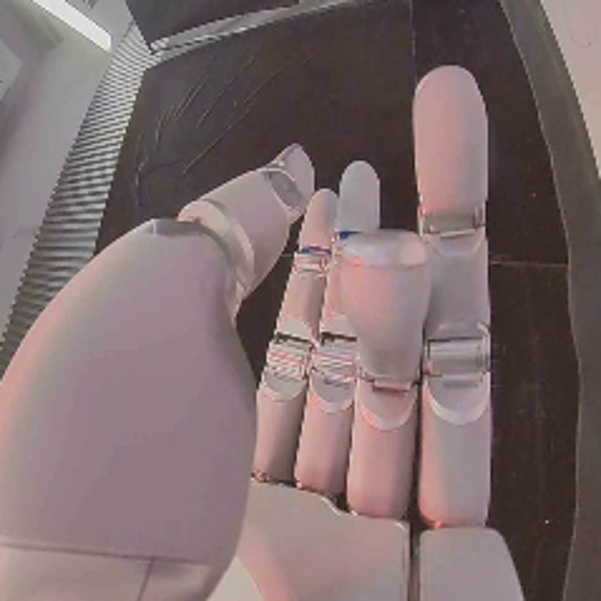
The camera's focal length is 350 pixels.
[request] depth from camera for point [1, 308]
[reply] The depth is 108.5 centimeters.
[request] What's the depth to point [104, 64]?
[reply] Maybe 139.0 centimeters.
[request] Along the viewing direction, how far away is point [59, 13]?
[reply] Approximately 110.6 centimeters.
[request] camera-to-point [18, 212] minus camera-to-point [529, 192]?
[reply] Point [18, 212] is 49.9 centimeters farther back.
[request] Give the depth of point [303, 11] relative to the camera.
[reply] Roughly 106.7 centimeters from the viewpoint.
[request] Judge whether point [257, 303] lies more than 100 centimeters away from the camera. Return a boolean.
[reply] False
